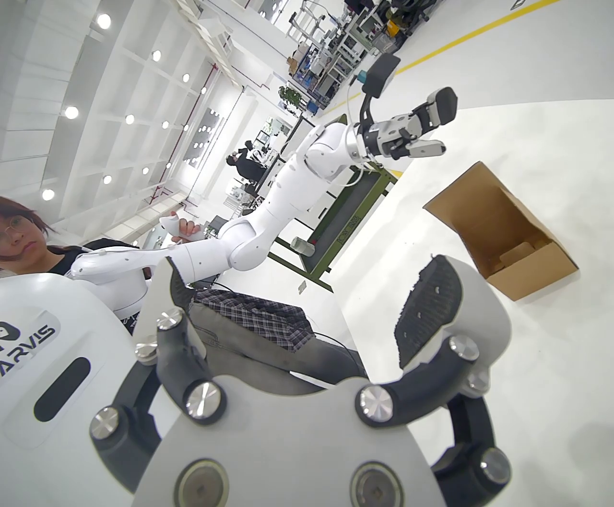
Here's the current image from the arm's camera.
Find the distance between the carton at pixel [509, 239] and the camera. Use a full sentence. From where the picture was taken, the carton at pixel [509, 239] is about 30.4 centimeters away.
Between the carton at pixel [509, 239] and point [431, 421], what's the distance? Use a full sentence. The vector from the carton at pixel [509, 239] to point [431, 421] has a length of 28.4 centimeters.
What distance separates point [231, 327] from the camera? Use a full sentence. Point [231, 327] is at a depth of 75.2 centimeters.
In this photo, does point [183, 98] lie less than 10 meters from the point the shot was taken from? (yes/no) yes
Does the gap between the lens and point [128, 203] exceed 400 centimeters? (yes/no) yes
